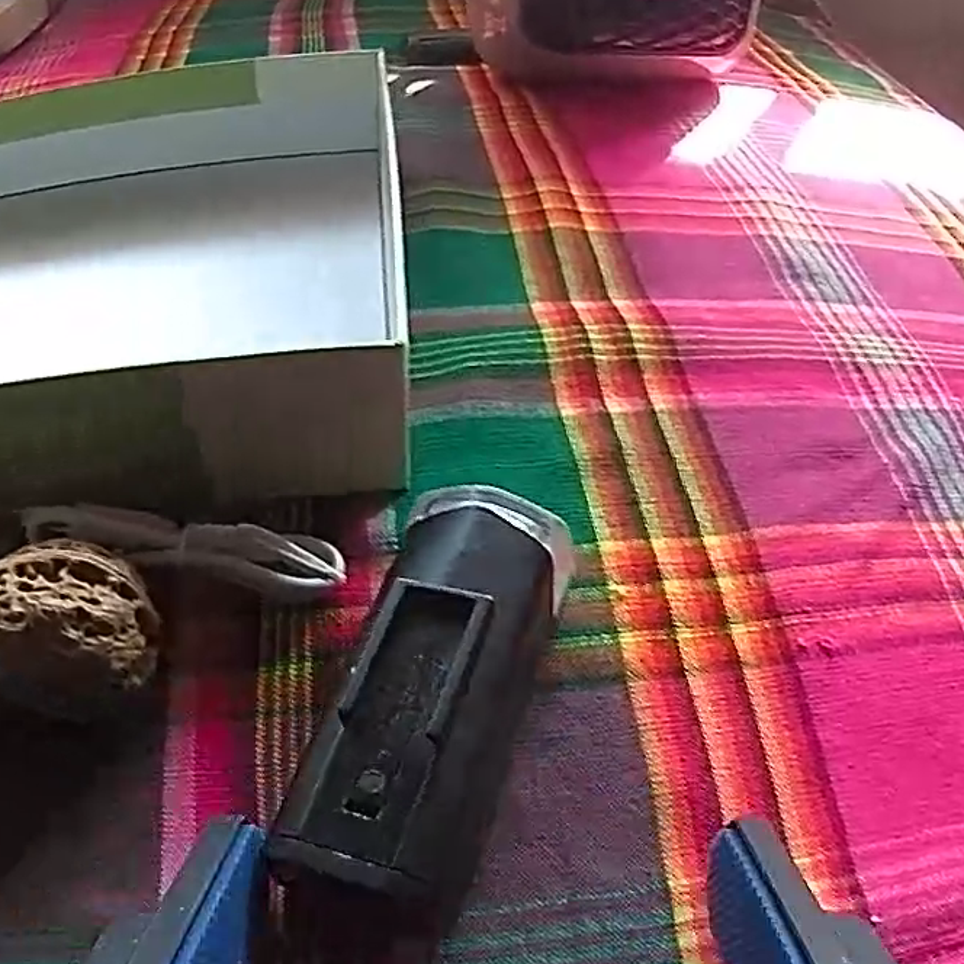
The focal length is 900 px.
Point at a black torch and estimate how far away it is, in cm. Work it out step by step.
Position in the image: (421, 709)
Edges: (350, 667), (521, 726)
Size in the image = sqrt((521 - 350)^2 + (726 - 667)^2) = 181 px
Physical size ≈ 2.6 cm
Distance from the camera = focal length * physical size / size in the image = 900 * 2.6 / 181 = 12.9 cm
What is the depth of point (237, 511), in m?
0.162
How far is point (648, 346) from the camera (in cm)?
19.5
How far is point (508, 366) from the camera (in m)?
0.190
